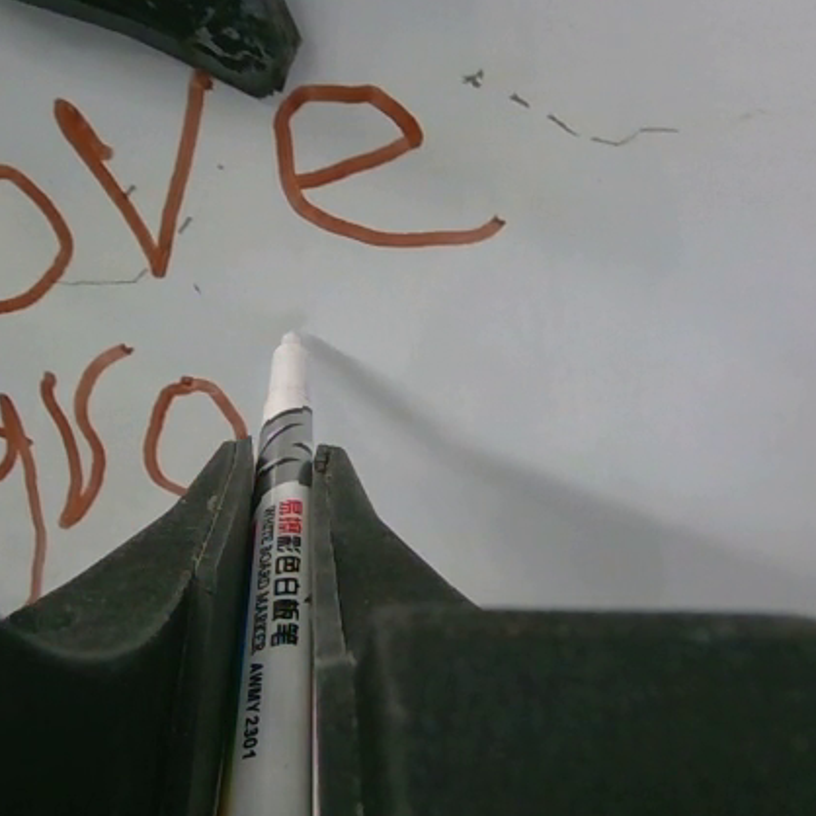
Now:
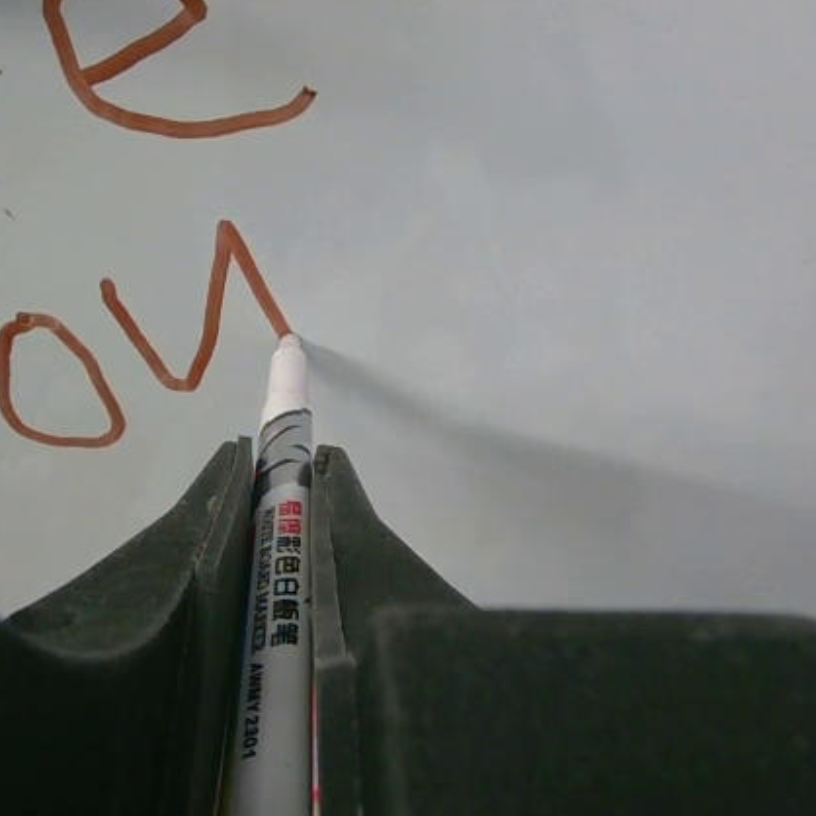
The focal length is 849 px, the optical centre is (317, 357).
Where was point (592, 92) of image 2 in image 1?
[752, 253]
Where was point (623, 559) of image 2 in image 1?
hidden
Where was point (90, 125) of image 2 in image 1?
[293, 223]
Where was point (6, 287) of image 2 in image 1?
[178, 353]
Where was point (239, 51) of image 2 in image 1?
[443, 178]
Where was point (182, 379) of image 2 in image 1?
hidden
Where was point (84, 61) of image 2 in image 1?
[301, 168]
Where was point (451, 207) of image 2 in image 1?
[605, 335]
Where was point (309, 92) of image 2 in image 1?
[498, 221]
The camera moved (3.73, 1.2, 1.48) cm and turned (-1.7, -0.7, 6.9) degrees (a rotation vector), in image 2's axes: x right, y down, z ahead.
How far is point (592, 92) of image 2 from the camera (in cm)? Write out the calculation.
Match in image 1: (752, 253)
Lens distortion: small
Without the rotation = (752, 253) rotated by (1.7, 0.7, -6.9) degrees = (750, 174)
Shift in x = 750 - 592 = 158 px
Pixels from centre = 750 - 317 = 433 px
Depth = (focal length · move right - pixels from centre · move ahead) / shift = (849 · 3.73 - 433 · 1.48) / 158 = (3166.77 - 640.84) / 158 = 2525.93 / 158 = 16.0 cm
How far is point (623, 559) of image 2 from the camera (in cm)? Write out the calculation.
Match in image 1: hidden, so can't triangulate
Depth ≈ 22.4 cm
